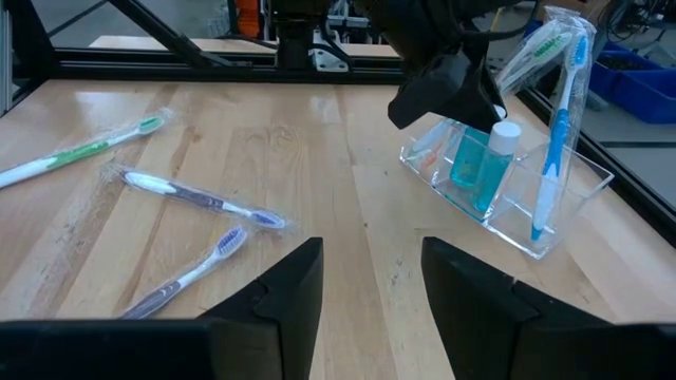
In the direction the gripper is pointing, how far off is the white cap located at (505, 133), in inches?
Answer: approximately 7 in
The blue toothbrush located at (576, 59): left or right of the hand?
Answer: right
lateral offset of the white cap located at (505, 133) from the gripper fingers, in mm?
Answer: right: 127 mm
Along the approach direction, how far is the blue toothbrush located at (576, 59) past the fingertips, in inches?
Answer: approximately 8 in
